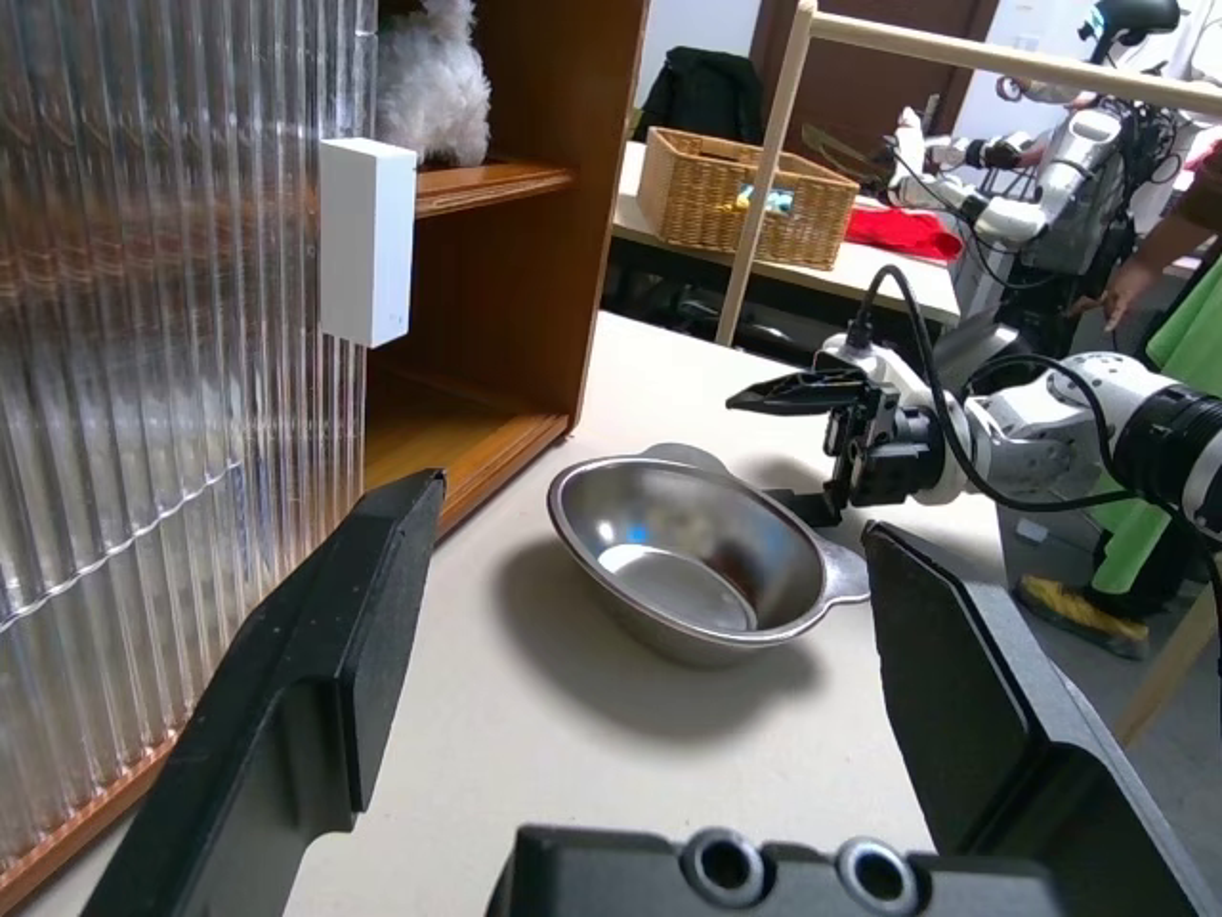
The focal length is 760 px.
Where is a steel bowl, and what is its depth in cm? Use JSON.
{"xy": [715, 574], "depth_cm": 39.6}
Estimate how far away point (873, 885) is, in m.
0.06
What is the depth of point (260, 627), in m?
0.07
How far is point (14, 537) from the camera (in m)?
0.15
